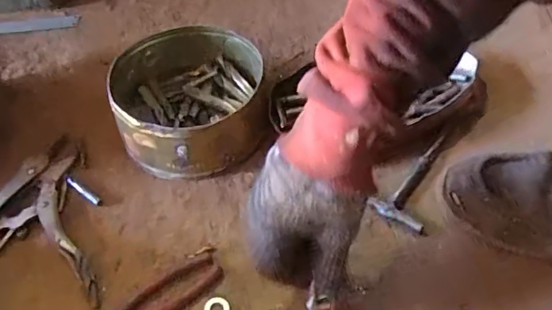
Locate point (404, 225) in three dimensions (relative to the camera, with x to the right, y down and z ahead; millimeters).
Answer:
(131, 72, 525)

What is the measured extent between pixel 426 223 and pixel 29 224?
41.8 cm

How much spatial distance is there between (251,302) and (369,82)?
0.821ft

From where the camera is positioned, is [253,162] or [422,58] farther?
[253,162]

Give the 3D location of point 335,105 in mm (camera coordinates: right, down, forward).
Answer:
(43, -37, 363)

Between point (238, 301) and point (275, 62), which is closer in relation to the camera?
point (238, 301)

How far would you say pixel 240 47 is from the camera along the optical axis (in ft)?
2.02

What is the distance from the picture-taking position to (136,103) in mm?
634

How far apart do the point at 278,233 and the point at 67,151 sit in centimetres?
34.0

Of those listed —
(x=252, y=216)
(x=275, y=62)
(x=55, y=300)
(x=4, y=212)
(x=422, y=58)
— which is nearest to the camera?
(x=422, y=58)

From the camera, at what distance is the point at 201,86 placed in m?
0.63

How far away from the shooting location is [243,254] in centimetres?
51.0

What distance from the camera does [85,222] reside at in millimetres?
535

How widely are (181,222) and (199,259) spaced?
0.172 feet

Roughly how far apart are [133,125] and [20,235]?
0.550 ft

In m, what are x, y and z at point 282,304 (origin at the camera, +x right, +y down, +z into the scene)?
(0.005, 0.141, 0.476)

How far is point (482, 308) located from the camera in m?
0.47

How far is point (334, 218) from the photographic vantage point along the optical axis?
37.8 centimetres

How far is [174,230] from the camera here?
530 mm

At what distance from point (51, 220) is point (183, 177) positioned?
0.490 feet

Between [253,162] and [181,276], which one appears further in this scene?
[253,162]

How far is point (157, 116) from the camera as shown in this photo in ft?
2.02

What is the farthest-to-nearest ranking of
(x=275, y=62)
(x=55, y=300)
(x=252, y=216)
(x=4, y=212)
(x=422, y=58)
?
1. (x=275, y=62)
2. (x=4, y=212)
3. (x=55, y=300)
4. (x=252, y=216)
5. (x=422, y=58)
